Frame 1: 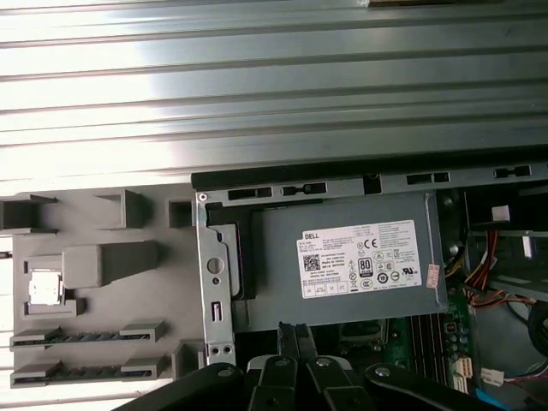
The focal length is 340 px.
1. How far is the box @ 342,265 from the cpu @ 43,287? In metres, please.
about 0.317 meters
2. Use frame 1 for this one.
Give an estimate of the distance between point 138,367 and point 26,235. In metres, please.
about 0.190 meters
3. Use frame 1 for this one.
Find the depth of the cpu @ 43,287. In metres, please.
about 0.349 meters
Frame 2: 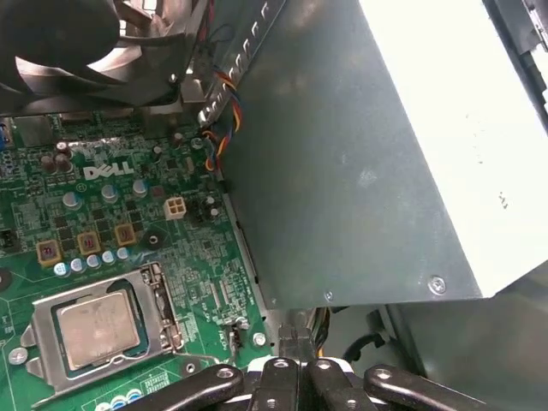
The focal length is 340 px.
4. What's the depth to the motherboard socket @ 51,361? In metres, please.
about 0.159 meters
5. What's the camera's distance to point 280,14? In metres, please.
about 0.146 meters
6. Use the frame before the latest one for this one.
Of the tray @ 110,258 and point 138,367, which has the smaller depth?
the tray @ 110,258
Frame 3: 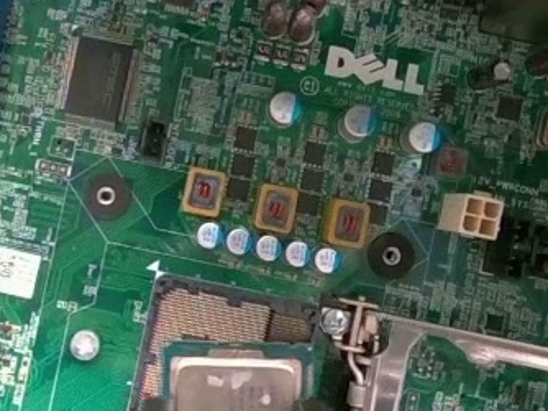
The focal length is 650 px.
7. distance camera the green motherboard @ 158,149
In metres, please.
about 0.156 meters
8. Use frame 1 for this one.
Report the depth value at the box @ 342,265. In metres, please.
about 0.217 meters
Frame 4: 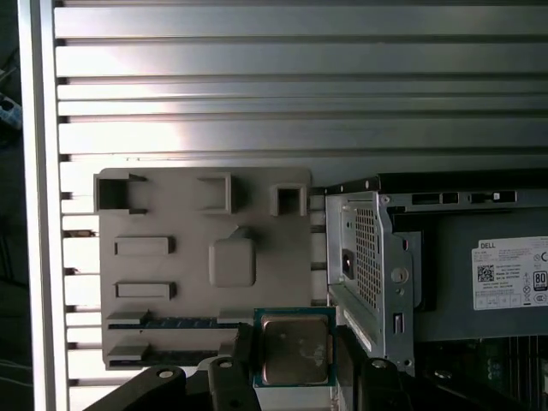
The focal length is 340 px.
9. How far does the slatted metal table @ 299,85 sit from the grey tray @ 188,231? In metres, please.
about 0.191 meters
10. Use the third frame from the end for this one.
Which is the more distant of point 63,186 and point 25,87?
point 63,186
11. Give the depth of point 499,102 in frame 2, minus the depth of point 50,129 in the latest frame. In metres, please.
-0.219 meters
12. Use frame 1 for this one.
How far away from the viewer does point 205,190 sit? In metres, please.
about 0.208 meters
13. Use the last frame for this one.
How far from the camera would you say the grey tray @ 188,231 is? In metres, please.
about 0.349 meters
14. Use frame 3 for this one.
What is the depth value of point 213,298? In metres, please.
about 0.164 meters
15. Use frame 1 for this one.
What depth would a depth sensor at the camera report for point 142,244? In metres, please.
about 0.329 meters
